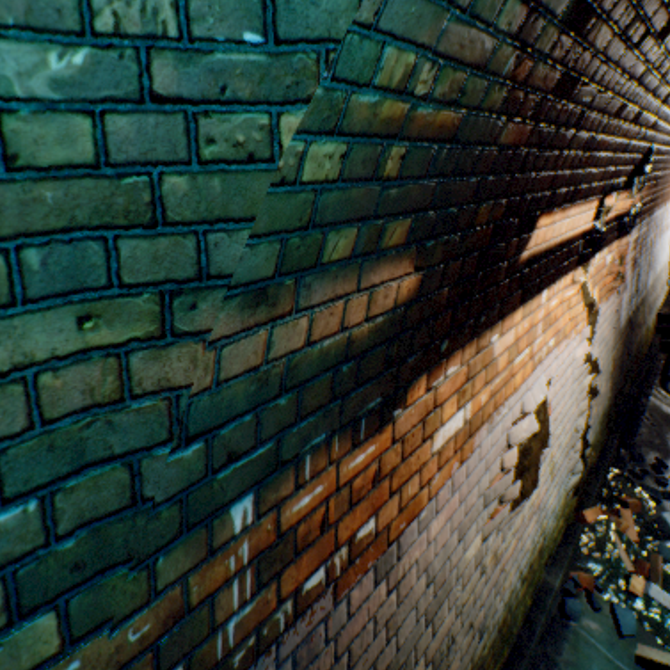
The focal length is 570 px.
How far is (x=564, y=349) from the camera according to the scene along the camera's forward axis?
153 inches

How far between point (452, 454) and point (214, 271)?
5.33 ft

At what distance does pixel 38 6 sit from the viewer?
0.73 metres

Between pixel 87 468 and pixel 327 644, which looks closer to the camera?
pixel 87 468

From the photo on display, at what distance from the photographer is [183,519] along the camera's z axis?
1076 mm

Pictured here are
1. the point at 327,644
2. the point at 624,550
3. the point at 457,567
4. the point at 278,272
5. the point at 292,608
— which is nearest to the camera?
the point at 278,272

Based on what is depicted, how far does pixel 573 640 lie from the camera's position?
3.95 metres

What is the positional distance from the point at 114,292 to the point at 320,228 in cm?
43

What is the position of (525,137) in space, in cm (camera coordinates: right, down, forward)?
(65, -68, 192)

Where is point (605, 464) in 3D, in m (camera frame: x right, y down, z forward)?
(2.52, 1.19, 5.58)

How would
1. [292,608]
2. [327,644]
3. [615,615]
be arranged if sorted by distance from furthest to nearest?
[615,615], [327,644], [292,608]

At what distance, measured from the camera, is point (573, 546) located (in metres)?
4.45

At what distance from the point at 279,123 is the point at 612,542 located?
15.7ft

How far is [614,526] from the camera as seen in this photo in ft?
15.7

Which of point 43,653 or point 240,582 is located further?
point 240,582

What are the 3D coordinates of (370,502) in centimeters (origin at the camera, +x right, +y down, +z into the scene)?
(10, 49, 176)

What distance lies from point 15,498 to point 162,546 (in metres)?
0.30

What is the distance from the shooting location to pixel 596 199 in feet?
12.2

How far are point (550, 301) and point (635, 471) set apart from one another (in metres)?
3.58

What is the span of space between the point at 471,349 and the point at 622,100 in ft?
5.34

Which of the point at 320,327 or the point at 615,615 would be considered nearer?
the point at 320,327

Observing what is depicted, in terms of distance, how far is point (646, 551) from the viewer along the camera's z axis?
4905mm

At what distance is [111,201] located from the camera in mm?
847
